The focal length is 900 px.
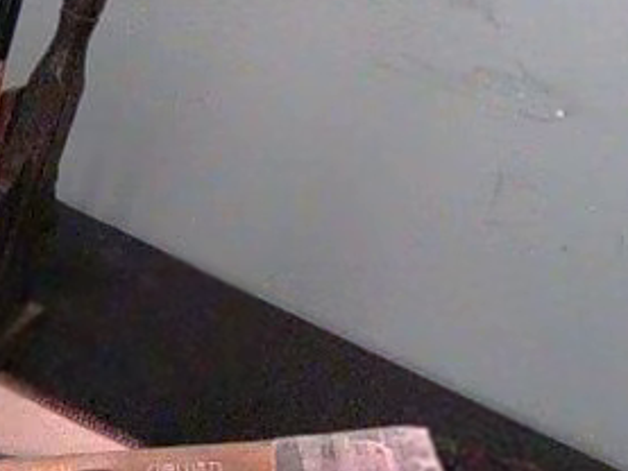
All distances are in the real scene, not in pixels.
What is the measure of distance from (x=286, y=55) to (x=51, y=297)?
0.16 meters

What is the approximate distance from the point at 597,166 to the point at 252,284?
0.613 feet

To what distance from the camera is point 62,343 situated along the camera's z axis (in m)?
0.38

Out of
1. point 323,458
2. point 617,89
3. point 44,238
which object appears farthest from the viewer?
point 617,89

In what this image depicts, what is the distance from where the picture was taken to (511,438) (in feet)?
1.50

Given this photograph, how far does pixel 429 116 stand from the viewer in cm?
43.6

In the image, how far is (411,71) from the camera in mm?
430

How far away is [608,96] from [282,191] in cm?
16.4

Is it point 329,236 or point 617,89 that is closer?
point 617,89

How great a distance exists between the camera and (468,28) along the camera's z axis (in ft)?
1.37

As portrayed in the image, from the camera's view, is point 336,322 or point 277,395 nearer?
point 277,395

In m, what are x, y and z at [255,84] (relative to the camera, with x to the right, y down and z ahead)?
(-0.030, -0.076, 0.448)

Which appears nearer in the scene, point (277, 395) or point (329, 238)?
point (277, 395)

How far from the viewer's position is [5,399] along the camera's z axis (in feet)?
1.11

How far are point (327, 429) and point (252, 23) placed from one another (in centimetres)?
19.8

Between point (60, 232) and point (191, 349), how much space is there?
10.5 centimetres

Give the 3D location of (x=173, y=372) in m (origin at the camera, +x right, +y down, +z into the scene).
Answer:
(-0.063, 0.061, 0.397)

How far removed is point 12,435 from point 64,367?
49 mm

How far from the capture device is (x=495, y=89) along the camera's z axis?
0.42 metres

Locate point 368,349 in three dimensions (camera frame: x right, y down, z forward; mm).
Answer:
(28, 61, 478)

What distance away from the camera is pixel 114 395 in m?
0.37

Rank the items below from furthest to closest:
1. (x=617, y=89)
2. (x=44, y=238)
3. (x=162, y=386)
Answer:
(x=617, y=89) → (x=162, y=386) → (x=44, y=238)

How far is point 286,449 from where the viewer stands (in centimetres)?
18.4
